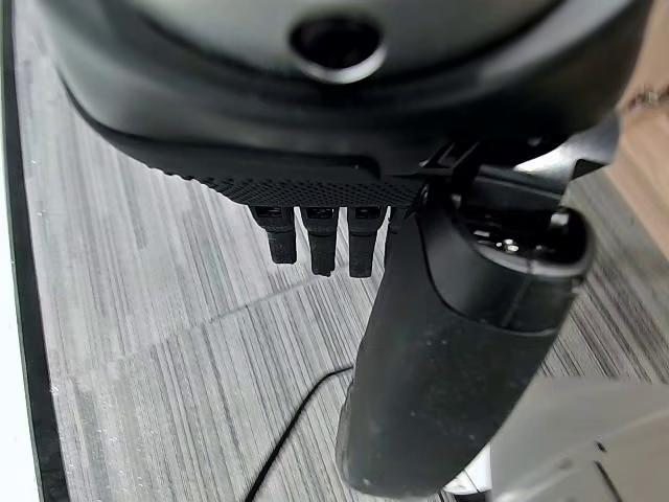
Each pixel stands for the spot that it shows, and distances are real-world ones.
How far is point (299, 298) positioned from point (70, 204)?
0.632 meters

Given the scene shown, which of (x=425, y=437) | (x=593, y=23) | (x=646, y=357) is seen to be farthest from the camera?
(x=646, y=357)

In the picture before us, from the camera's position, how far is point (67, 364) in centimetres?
66.0

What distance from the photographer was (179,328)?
2.141ft

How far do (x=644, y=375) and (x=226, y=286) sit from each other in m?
0.782

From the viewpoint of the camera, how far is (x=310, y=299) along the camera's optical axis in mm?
635

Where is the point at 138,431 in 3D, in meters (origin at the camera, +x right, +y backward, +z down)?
(-0.404, -0.609, 0.324)

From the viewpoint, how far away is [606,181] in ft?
2.015

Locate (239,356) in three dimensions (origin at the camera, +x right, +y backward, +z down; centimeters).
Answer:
(-21.4, -62.4, 18.4)

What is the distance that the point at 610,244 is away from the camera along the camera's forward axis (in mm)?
587

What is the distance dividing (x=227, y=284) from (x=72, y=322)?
35.3 centimetres

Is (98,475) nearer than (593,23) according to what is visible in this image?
No

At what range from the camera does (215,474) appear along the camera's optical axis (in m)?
0.575

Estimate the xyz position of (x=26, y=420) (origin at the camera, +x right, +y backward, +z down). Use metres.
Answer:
(-0.596, -0.575, 0.293)

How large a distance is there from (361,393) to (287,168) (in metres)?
0.054

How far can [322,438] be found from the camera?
0.569m

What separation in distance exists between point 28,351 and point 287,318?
53.4cm

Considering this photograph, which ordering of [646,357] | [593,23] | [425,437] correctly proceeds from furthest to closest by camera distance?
1. [646,357]
2. [425,437]
3. [593,23]

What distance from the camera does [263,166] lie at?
0.061m

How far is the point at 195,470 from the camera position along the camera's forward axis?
580 millimetres

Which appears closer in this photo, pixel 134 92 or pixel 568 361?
pixel 134 92

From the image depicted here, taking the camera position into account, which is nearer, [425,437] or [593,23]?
[593,23]

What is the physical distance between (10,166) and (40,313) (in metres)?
0.403
